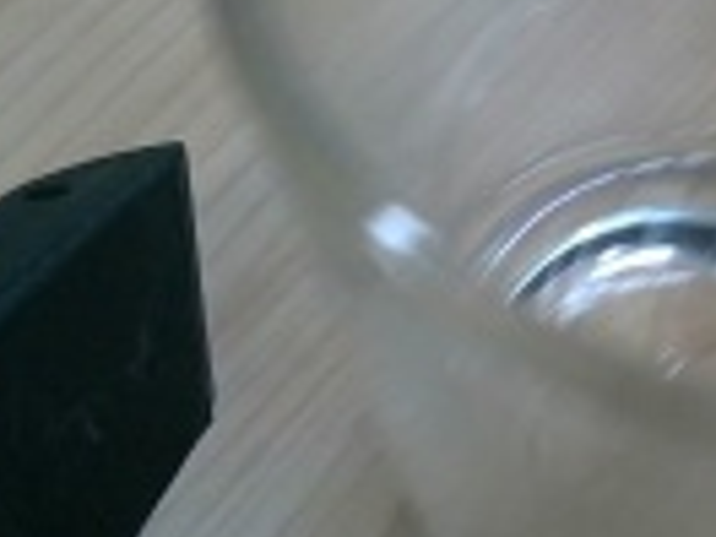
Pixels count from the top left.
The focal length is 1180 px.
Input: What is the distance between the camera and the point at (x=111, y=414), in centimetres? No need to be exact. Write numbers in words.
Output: Nine centimetres
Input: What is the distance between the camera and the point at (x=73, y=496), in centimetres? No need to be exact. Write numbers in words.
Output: Eight centimetres
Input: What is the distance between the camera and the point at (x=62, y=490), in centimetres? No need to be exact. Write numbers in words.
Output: Eight centimetres
